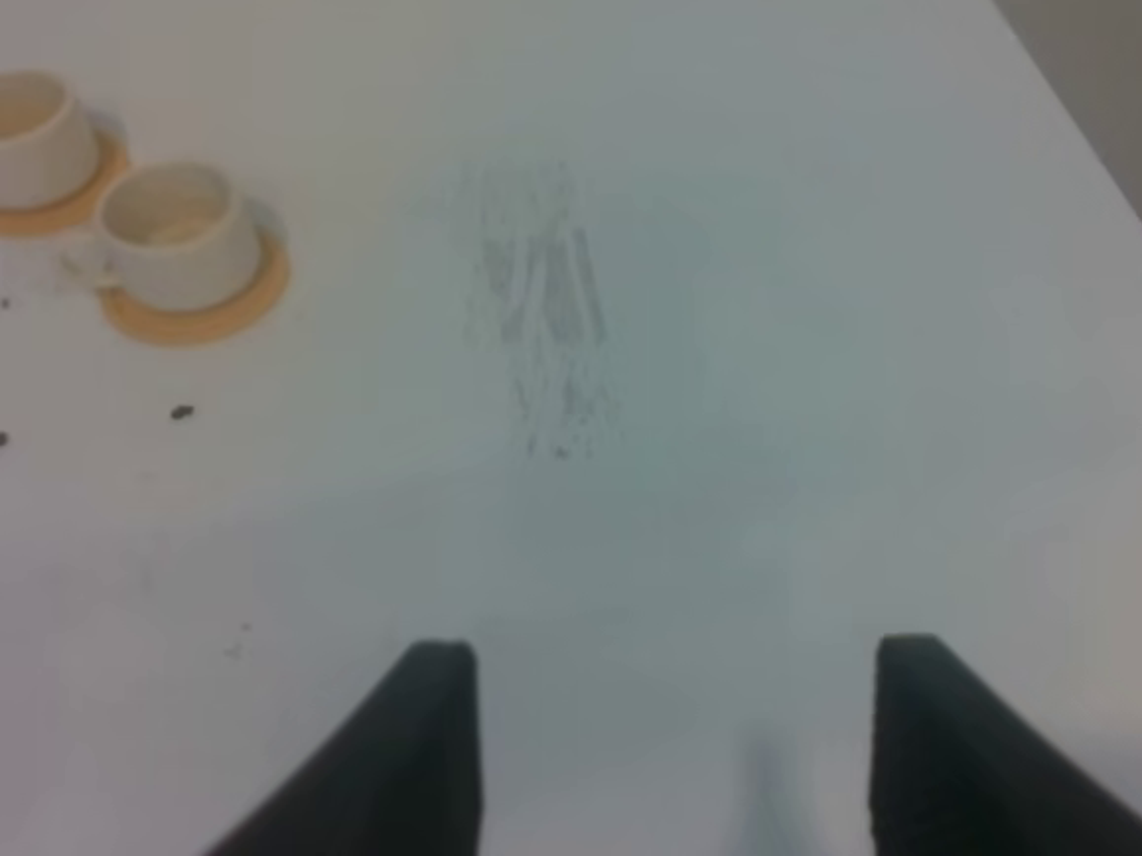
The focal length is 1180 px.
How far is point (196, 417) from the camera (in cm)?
45.3
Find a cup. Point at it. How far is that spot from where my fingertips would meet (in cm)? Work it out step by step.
Where the fingertips would meet: pixel (673, 695), depth ≈ 12.0 cm
Cup: pixel (50, 154), depth ≈ 49.7 cm
Forward = object depth - fingertip depth = 49.7 - 12.0 = 37.7 cm
Right of the fingertips ≈ -24.3 cm
Down from the fingertips ≈ -12.8 cm
Total distance = sqrt(forward^2 + right^2 + down^2) = sqrt(37.7^2 + (-24.3)^2 + (-12.8)^2) = 46.6 cm
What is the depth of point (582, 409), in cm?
45.6
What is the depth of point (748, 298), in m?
0.494
